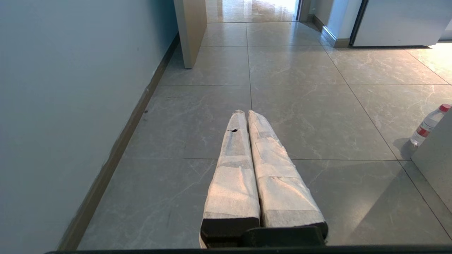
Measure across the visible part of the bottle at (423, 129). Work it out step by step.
True span ≈ 21.0 cm
Edge pixels: (412, 144), (445, 103)
Apparent span = sqrt((445 - 412)^2 + (144 - 103)^2) = 53 px
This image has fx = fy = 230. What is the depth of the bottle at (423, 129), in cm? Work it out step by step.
Depth = focal length * true span / apparent span = 230 * 21.0 / 53 = 91.1 cm
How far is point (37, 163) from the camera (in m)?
0.60
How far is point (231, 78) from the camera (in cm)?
151.5
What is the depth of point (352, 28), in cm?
173.2
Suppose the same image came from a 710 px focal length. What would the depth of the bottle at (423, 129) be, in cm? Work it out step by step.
Depth = focal length * true span / apparent span = 710 * 21.0 / 53 = 281.3 cm
